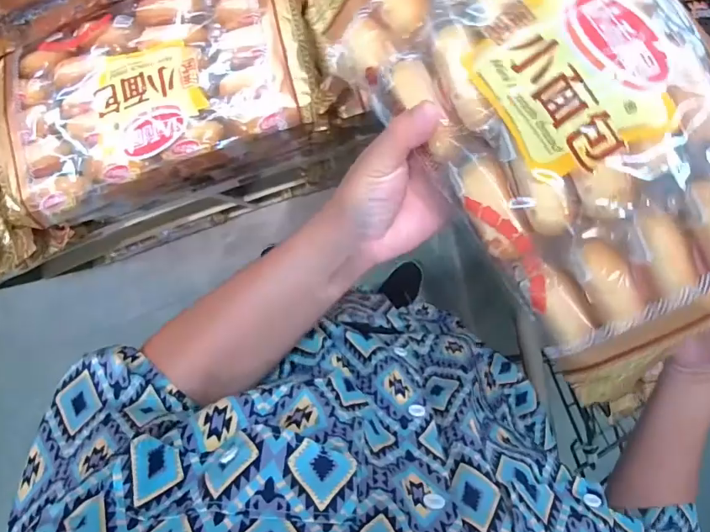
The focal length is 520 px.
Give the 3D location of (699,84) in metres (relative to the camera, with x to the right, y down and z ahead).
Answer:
(0.174, -0.096, 0.212)

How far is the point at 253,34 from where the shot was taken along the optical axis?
1.445 feet

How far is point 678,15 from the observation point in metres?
0.209

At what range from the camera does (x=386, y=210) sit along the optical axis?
35.1 centimetres

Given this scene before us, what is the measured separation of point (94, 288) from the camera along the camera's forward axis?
139.7 centimetres

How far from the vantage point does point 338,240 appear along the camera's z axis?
362mm

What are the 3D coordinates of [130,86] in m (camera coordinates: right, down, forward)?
(-0.213, -0.165, 0.430)

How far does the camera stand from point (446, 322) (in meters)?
0.645

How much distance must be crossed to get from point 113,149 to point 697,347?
0.548m

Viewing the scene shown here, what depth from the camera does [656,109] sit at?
225 millimetres

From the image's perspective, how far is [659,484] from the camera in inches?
15.49

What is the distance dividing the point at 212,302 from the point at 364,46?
211 mm

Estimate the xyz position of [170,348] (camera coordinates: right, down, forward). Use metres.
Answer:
(-0.139, 0.061, 0.368)

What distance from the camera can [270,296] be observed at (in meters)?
0.369
